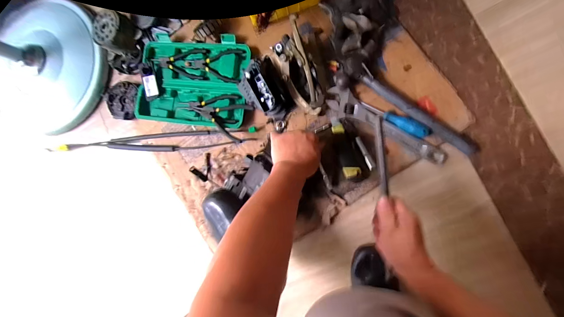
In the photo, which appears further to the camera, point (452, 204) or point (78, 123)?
point (78, 123)

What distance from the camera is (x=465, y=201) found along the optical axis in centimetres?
52.7

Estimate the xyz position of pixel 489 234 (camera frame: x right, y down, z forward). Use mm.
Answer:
(447, 164, 512)

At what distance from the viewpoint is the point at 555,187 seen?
50.0 centimetres

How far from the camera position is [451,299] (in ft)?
0.987

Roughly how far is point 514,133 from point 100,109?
1.081 meters

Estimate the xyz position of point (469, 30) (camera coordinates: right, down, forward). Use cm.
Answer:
(42.2, -28.9, 53.5)

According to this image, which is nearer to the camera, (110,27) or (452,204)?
(452,204)

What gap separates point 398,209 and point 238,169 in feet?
1.283

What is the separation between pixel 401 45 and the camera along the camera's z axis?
0.548 m

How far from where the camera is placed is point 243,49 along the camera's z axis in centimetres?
59.7

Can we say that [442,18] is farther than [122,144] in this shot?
No

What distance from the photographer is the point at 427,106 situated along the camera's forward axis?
1.763ft

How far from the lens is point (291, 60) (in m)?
0.563

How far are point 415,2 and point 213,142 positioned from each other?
1.941ft

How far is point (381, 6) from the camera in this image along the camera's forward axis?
0.541 m

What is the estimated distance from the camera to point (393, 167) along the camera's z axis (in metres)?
0.543

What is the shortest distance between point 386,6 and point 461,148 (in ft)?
1.182

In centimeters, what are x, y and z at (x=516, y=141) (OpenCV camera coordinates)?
(51.3, -3.7, 52.1)

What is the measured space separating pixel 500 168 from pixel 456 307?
1.255 ft

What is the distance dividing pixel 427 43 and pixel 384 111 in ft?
0.633
